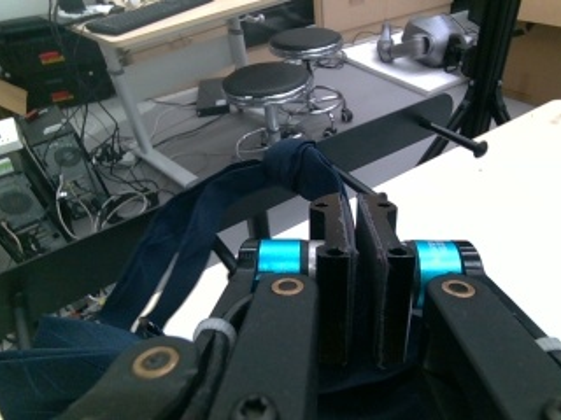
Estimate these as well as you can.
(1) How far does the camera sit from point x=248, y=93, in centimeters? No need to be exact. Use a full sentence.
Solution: The distance from the camera to point x=248, y=93 is 128 centimeters.
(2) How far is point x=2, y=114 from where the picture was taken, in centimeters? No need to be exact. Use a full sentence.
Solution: The distance from the camera to point x=2, y=114 is 195 centimeters.
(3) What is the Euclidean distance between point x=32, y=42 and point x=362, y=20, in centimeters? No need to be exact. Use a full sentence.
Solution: A straight line from point x=32, y=42 to point x=362, y=20 would be 212 centimeters long.
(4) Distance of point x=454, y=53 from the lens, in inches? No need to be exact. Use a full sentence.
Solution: Point x=454, y=53 is at a depth of 85 inches.
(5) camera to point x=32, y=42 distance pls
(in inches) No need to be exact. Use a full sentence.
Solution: In camera coordinates, point x=32, y=42 has a depth of 85 inches.
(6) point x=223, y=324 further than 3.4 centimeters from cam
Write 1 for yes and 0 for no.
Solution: 1
